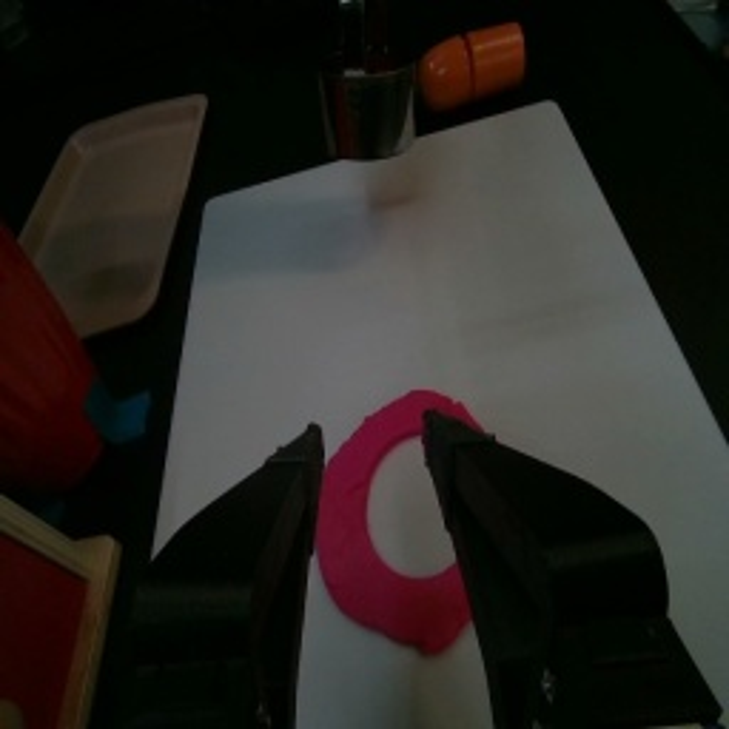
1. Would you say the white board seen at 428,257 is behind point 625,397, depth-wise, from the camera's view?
Yep
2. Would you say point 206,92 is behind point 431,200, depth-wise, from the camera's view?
Yep
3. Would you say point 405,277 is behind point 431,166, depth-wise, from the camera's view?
Nope
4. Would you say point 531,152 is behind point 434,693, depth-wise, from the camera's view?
Yep
